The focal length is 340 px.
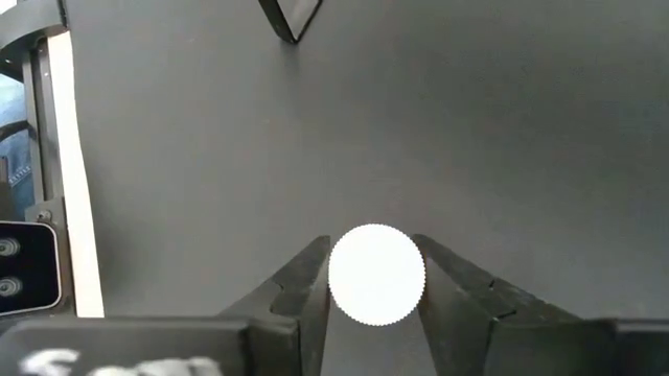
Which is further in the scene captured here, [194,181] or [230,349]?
[194,181]

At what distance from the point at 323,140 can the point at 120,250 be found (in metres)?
0.119

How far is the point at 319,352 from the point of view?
0.083 m

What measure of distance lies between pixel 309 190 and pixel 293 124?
35 mm

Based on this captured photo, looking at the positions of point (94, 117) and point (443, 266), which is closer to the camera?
point (443, 266)

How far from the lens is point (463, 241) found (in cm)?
14.5

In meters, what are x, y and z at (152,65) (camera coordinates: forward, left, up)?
(0.193, 0.105, 0.072)

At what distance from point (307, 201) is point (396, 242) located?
0.254 feet

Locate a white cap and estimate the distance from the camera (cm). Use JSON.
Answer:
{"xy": [377, 274], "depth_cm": 8.9}

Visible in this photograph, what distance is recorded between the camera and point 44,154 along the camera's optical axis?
19.7 centimetres

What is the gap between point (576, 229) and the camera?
138mm

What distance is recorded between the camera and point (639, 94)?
0.471ft

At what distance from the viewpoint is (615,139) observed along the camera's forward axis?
0.142 meters

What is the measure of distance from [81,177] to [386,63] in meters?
0.177

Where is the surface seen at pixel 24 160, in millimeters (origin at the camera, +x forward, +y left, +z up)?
(196, 182, 17)

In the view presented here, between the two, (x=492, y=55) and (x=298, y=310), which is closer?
(x=298, y=310)

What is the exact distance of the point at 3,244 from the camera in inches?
5.93

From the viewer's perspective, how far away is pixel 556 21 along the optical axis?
15.6 cm
